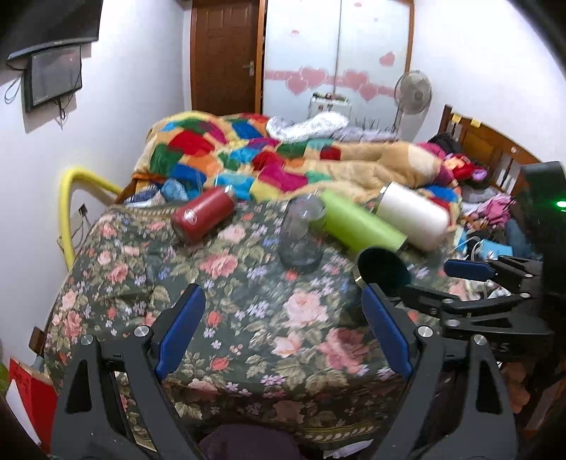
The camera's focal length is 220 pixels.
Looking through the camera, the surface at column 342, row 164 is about 73.3 cm away.
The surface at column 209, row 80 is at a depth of 212.5 cm.
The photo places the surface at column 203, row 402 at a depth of 22.1 cm.
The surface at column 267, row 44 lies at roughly 149.2 cm from the camera.
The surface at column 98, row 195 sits 101.7 cm from the camera.
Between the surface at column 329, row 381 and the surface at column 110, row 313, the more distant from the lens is the surface at column 110, row 313.
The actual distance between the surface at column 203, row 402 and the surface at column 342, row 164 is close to 77.2 cm.
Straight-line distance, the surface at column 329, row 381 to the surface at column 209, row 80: 294.0 cm.
